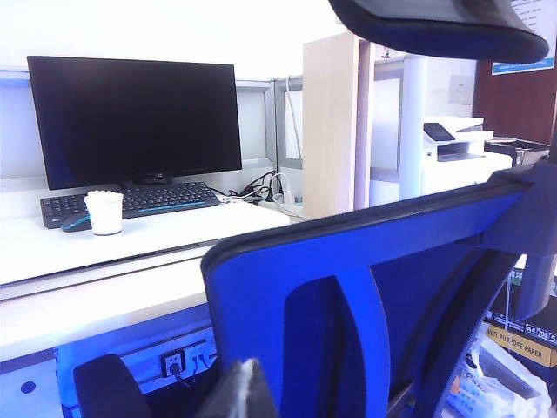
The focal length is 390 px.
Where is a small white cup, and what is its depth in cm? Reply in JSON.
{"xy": [105, 212], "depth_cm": 87.6}
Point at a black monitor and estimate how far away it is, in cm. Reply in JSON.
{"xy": [131, 118], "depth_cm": 115.0}
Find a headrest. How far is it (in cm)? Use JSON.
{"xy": [444, 26], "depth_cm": 29.3}
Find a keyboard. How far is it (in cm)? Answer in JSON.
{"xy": [131, 201], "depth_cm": 111.7}
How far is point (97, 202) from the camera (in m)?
0.866
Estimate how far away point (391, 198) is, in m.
1.069
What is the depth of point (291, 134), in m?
1.505
